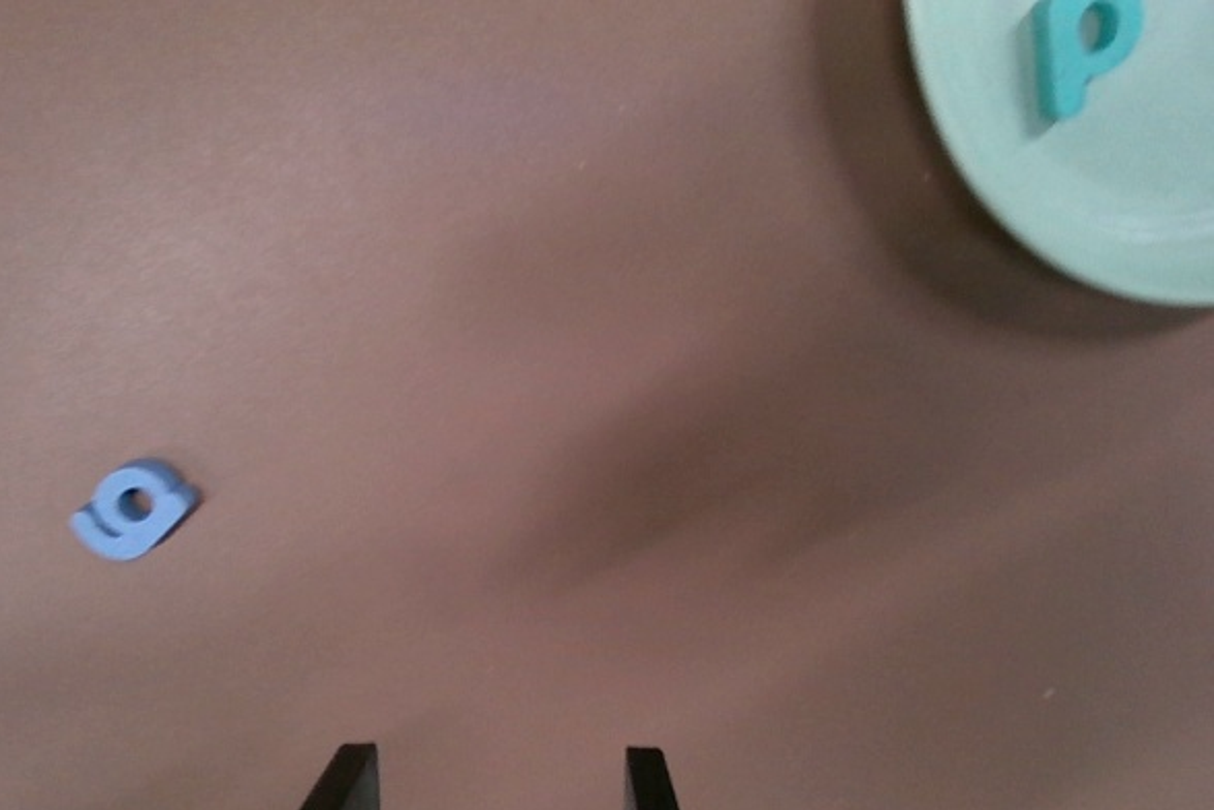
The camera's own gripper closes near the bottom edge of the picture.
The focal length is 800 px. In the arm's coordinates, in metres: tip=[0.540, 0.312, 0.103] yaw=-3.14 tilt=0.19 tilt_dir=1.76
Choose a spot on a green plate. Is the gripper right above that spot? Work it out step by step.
Green plate: at (1105, 191)
Going straight down, the gripper lands at: (510, 581)
Gap right in the picture ≈ 0.174 m
Gap up in the picture ≈ 0.121 m
Picture right, in the arm's axes = (cos(yaw), sin(yaw)) = (cos(-3.14), sin(-3.14)) = (-1.000, -0.002)
Picture up, in the arm's axes = (-sin(yaw), cos(yaw)) = (0.002, -1.000)
Move = gap right × picture right + gap up × picture up = 0.174 × (-1.000, -0.002) + 0.121 × (0.002, -1.000) = (-0.174, -0.121) m
New position = tip + move = (0.540, 0.312) + (-0.174, -0.121) = (0.366, 0.191) m
Length of the move = √((-0.174)² + (-0.121)²) = 0.212 m
Lined up (within 0.02 m)? 0.212 ≥ 0.02, so no
